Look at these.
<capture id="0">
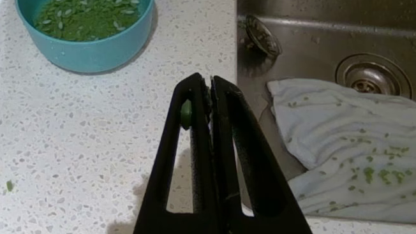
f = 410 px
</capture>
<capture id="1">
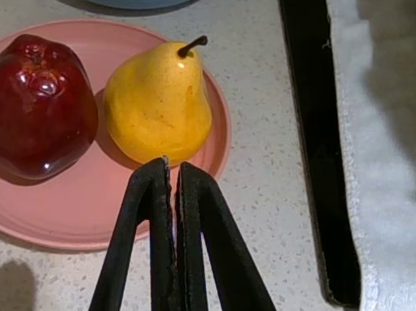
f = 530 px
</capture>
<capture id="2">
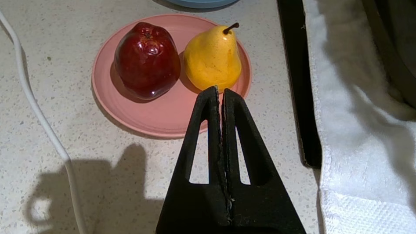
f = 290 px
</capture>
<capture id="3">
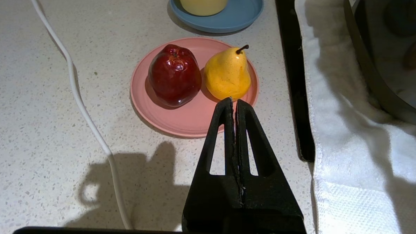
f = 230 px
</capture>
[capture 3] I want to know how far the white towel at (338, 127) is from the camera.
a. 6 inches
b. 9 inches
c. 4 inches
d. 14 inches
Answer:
d
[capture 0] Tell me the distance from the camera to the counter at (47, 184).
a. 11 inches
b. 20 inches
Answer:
a
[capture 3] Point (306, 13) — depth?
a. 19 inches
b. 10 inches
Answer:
a
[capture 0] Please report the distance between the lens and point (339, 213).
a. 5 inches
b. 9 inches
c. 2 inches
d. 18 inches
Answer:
d
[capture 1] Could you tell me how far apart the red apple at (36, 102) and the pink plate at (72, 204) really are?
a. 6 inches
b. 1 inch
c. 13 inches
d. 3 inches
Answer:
d
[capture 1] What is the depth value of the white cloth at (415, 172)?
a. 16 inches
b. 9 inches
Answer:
a
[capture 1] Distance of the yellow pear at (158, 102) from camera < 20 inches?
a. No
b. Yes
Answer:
b
